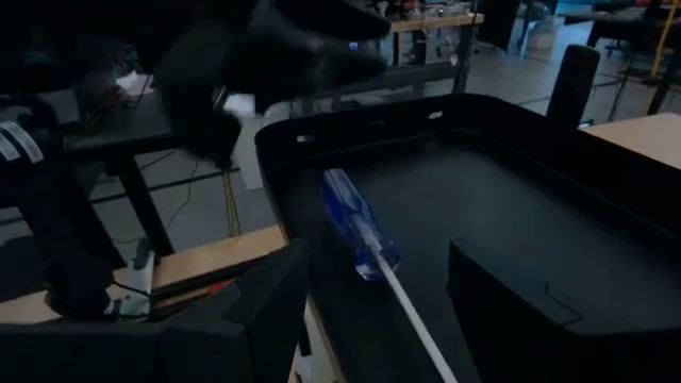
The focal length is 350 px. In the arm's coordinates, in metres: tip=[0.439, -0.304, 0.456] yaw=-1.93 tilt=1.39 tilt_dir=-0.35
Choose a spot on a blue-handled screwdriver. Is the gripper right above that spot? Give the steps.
Blue-handled screwdriver: at (358, 228)
Going straight down, the gripper lands at: (376, 373)
Offset right in the image ≈ -0.004 m
Offset up in the image ≈ 0.074 m
Image right, in the arm's axes = (cos(yaw), sin(yaw)) = (cos(-1.93), sin(-1.93)) = (-0.352, -0.936)
Image up, in the arm's axes = (-sin(yaw), cos(yaw)) = (0.936, -0.352)
Move = offset right × image right + offset up × image up = -0.004 × (-0.352, -0.936) + 0.074 × (0.936, -0.352) = (0.071, -0.022) m
Goal = tip + move = (0.439, -0.304) + (0.071, -0.022) = (0.510, -0.326) m
Length of the move = √(0.071² + (-0.022)²) = 0.074 m
Lined up (within 0.02 m)? 0.074 ≥ 0.02, so no
